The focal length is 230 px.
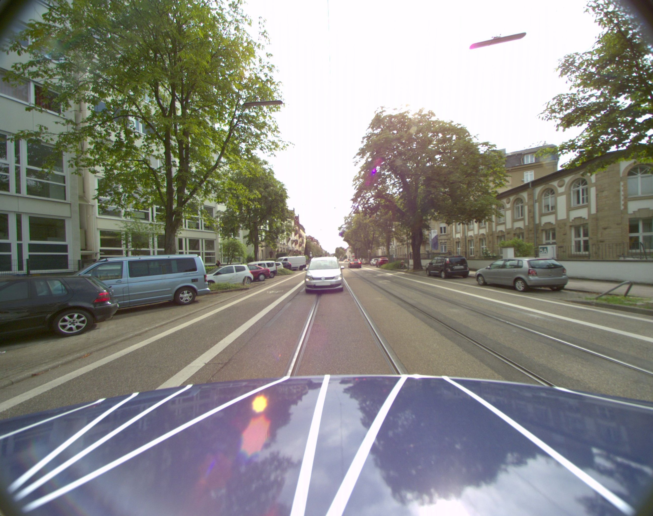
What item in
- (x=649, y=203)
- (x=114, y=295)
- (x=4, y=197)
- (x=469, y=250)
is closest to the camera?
(x=114, y=295)

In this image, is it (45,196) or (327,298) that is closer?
(327,298)

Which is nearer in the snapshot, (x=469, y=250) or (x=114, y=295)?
(x=114, y=295)

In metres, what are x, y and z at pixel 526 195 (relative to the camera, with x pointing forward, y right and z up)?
(22.05, 19.10, 6.26)

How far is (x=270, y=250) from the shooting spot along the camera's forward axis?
152 ft

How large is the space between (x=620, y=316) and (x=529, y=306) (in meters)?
1.83

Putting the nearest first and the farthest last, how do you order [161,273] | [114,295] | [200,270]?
1. [114,295]
2. [161,273]
3. [200,270]

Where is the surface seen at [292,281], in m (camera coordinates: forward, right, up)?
(18.51, -2.81, -1.68)

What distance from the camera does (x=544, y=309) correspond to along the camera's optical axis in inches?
276

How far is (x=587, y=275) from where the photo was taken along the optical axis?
1143 cm

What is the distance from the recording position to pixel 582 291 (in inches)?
368

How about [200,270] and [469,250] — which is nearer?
[200,270]

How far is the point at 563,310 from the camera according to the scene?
6.91m

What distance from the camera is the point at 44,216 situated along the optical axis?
456 inches

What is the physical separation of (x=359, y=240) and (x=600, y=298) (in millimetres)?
47092

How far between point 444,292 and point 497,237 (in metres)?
21.1

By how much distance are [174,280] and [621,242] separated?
26330mm

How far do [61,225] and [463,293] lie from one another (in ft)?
71.3

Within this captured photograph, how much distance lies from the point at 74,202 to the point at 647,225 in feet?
116

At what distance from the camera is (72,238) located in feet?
40.8

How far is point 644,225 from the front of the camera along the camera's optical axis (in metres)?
15.3

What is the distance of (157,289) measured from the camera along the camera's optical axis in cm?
817

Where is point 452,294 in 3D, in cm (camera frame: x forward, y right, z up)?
(988, 539, -144)
